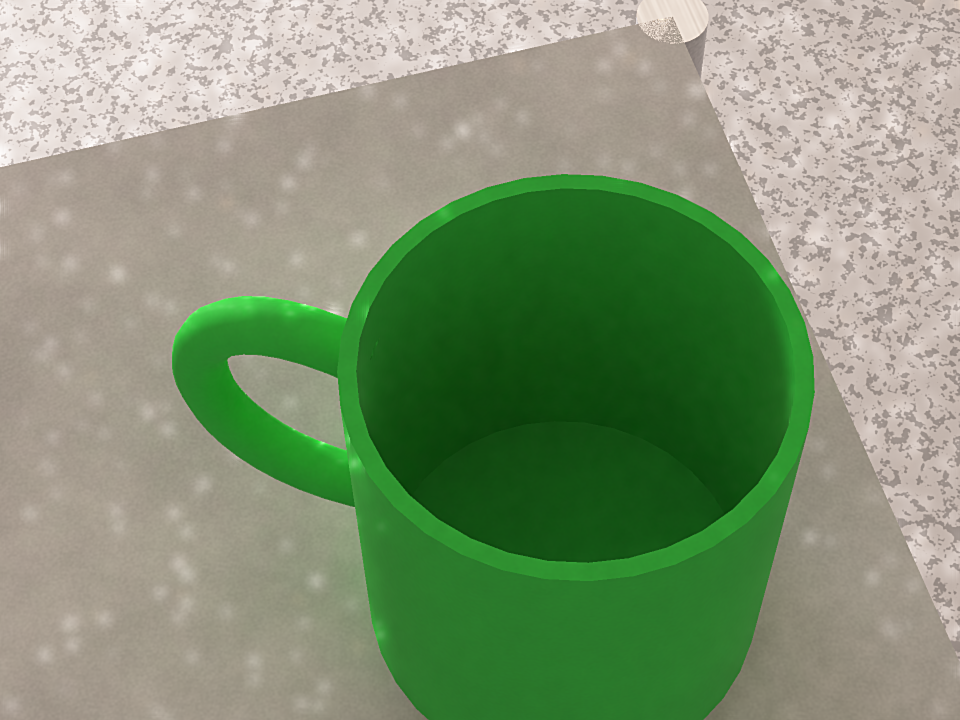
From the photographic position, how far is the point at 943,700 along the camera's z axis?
360mm

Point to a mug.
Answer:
[544, 443]

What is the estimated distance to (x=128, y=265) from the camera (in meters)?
0.414

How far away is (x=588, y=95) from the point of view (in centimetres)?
43.8

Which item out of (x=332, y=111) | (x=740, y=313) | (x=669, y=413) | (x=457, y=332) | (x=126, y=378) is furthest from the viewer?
(x=332, y=111)

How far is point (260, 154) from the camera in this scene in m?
0.430

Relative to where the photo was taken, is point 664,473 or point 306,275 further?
point 306,275

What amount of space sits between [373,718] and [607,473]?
67mm

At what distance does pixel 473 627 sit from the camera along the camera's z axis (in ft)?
1.009

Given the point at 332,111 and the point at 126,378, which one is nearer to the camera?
the point at 126,378

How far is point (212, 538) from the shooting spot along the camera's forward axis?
380 mm

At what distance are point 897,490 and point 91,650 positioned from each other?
0.808 m

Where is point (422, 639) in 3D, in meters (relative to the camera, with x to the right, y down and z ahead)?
(-0.010, 0.047, 0.327)

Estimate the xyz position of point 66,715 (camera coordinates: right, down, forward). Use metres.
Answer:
(-0.077, 0.067, 0.361)

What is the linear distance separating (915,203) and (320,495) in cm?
91.7

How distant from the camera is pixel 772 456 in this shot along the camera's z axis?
0.329m

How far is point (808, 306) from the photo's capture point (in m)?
1.179

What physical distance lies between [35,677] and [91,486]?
1.63 inches
